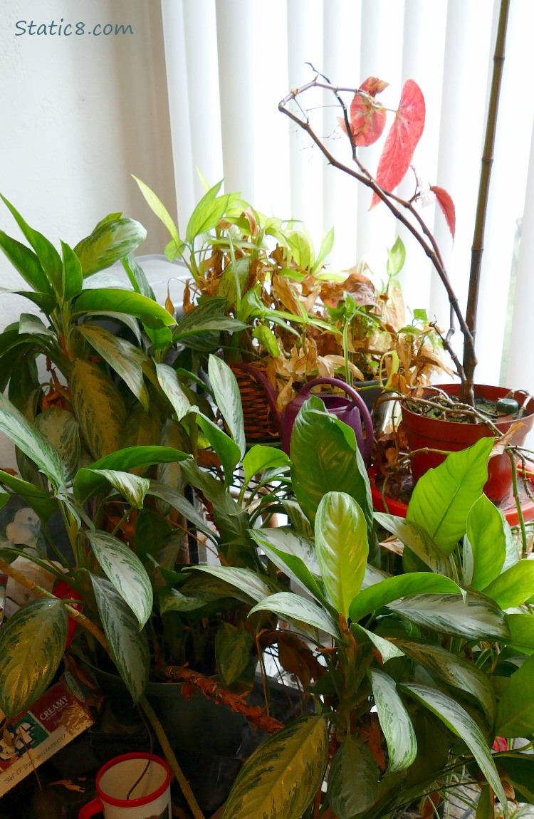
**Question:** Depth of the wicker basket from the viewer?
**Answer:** 148 cm

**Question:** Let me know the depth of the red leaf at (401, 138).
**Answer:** 137 cm

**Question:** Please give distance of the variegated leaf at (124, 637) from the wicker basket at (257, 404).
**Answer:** 46 cm

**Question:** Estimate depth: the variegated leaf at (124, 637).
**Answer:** 114 cm

